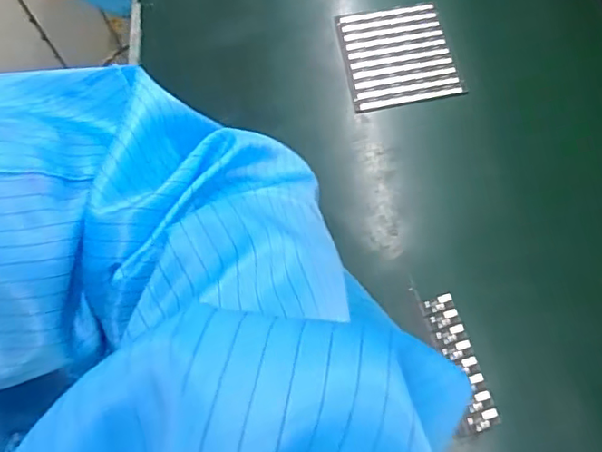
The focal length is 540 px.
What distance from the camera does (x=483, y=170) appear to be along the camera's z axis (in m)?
0.494

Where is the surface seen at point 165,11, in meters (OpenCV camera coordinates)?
(-0.113, -0.187, 0.476)

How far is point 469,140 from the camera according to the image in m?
0.489

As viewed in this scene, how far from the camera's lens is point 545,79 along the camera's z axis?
0.448m

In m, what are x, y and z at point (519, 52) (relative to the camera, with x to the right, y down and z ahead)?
(0.199, -0.157, 0.455)

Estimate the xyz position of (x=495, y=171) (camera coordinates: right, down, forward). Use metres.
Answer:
(0.186, -0.052, 0.491)

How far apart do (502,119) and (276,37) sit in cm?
21.7

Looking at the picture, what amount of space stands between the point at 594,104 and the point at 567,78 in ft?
0.112

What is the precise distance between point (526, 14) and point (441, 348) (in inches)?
12.54

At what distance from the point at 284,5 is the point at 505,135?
23.0cm

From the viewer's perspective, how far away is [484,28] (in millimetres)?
481

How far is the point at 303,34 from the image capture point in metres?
0.440

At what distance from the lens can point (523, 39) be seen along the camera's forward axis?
0.455m

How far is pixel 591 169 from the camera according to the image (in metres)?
0.457

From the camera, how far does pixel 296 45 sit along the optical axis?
1.440ft

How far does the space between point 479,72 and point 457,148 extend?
73 mm

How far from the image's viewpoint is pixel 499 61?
46.3 centimetres

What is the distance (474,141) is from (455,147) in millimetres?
19
